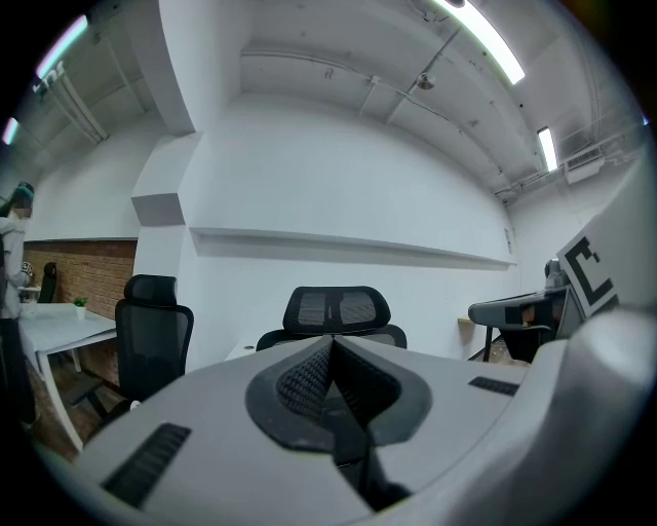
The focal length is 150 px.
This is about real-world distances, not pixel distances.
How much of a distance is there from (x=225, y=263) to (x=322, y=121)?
1.46 m

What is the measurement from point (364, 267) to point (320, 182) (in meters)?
0.70

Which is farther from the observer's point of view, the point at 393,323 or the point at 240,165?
the point at 393,323

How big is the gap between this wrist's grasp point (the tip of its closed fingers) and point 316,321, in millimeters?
399

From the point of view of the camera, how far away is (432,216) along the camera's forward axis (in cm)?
130.4

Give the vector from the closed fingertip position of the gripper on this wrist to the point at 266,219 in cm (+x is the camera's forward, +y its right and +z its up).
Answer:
(76.2, -38.3, 30.7)

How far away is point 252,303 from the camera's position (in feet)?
2.98

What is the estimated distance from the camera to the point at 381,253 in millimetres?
1223

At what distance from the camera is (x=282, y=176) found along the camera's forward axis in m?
0.94

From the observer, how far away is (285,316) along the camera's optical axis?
42.4 centimetres

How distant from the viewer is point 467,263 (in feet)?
5.23

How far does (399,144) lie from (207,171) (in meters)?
1.84

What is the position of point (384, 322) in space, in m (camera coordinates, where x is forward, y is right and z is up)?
(0.490, 0.189, -0.206)

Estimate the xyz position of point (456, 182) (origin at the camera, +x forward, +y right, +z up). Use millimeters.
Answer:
(1617, 1731, 1080)

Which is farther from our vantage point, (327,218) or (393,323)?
(393,323)

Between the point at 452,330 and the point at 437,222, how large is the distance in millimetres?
1182

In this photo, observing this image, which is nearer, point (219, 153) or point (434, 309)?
point (219, 153)

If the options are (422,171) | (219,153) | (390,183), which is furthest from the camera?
(422,171)

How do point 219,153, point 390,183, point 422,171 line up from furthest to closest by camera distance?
point 422,171 > point 390,183 > point 219,153

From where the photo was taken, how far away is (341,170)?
3.556ft

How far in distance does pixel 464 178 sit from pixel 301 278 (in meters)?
2.76

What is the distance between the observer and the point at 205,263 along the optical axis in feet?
2.82

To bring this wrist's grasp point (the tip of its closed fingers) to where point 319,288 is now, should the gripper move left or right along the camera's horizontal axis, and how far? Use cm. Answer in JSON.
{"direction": "left", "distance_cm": 4.2}

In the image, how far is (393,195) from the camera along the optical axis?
3.909 feet

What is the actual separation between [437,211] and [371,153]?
0.87m

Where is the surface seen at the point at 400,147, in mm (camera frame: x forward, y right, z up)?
(1374, 783, 1247)

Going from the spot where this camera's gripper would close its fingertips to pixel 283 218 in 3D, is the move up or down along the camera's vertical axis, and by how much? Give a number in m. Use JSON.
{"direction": "up", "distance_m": 0.317}
